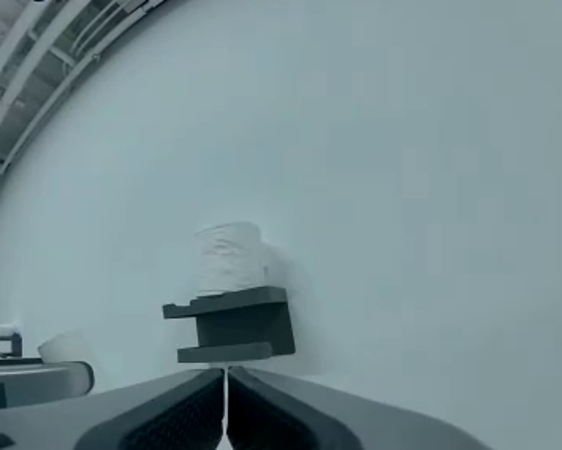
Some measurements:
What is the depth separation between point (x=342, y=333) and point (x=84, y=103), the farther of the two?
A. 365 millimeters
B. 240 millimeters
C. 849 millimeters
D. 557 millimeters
D. 557 millimeters
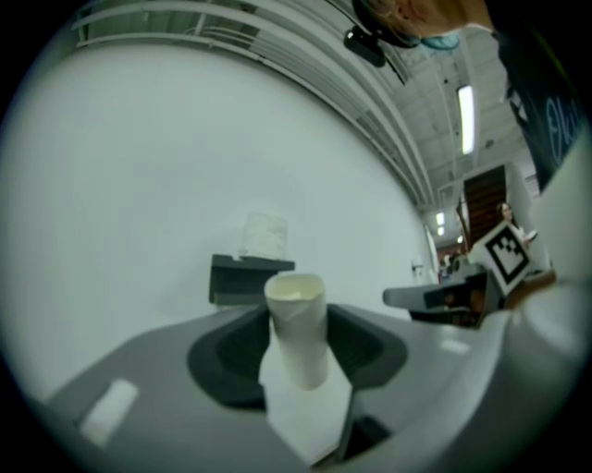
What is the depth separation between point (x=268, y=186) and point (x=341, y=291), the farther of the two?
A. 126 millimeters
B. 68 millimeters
B. 68 millimeters
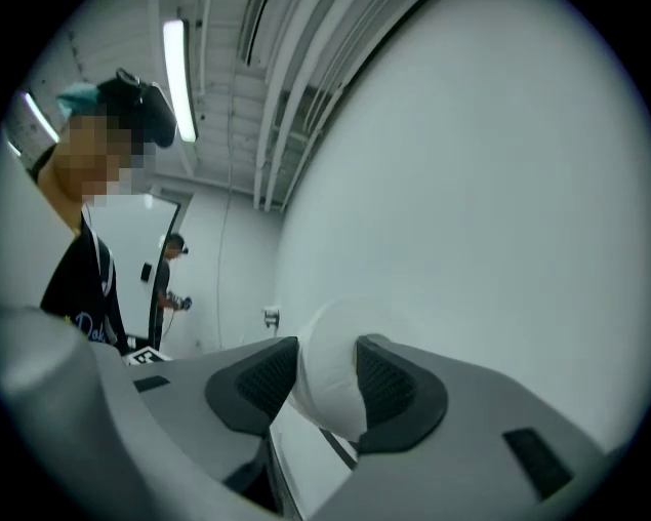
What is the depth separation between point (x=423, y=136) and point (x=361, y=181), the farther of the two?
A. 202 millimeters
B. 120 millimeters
A. 202 millimeters
